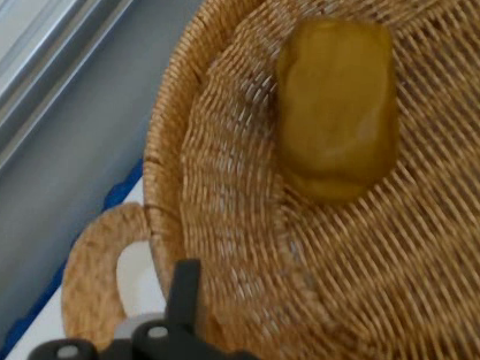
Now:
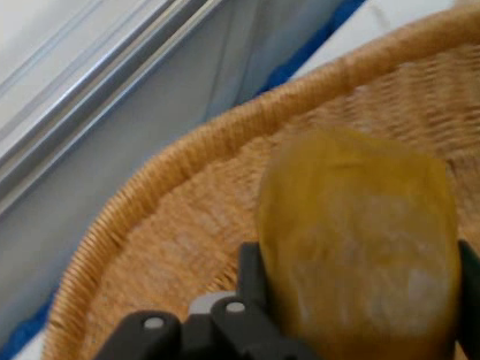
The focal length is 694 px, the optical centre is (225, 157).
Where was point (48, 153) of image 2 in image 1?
[91, 37]
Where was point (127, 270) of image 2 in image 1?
[212, 105]
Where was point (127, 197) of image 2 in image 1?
[204, 22]
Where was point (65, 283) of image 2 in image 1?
[155, 119]
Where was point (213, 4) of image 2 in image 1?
out of view
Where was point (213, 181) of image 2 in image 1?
[287, 4]
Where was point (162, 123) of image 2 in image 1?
[193, 9]
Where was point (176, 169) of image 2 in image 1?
out of view
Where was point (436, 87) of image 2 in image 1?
out of view
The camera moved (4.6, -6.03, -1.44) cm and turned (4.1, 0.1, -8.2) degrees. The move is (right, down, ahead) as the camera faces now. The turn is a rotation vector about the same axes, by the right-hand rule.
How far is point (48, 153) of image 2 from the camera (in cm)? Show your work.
In image 1: (91, 37)
Lens distortion: small
Corrected for the turn = (91, 37) rotated by (-4.1, -0.1, 8.2) degrees = (106, 70)
Parallax in y = 70 − 153 = -83 px
Pixels from centre = 70 − 157 = -87 px
Depth = (focal length × move down − pixels from centre × move ahead) / parallax = (694 × (-6.03) − (-87) × (-1.44)) / (-83) = (-4184.82 − 125.28) / (-83) = -4310.1 / (-83) = 51.9 cm
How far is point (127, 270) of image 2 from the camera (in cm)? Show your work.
In image 1: (212, 105)
Lens distortion: small
Corrected for the turn = (212, 105) rotated by (-4.1, -0.1, 8.2) degrees = (215, 153)
Parallax in y = 153 − 270 = -117 px
Pixels from centre = 153 − 157 = -4 px
Depth = (focal length × move down − pixels from centre × move ahead) / parallax = (694 × (-6.03) − (-4) × (-1.44)) / (-117) = (-4184.82 − 5.76) / (-117) = -4190.58 / (-117) = 35.8 cm
